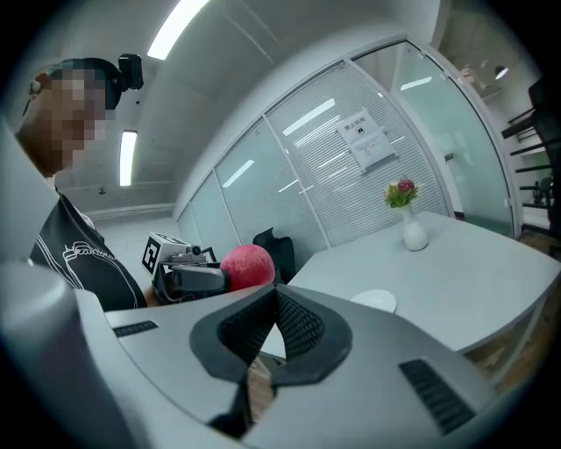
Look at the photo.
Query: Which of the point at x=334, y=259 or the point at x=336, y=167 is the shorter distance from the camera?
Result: The point at x=334, y=259.
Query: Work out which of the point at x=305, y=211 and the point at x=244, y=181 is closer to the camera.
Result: The point at x=305, y=211.
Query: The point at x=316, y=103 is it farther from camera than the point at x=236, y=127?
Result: No.
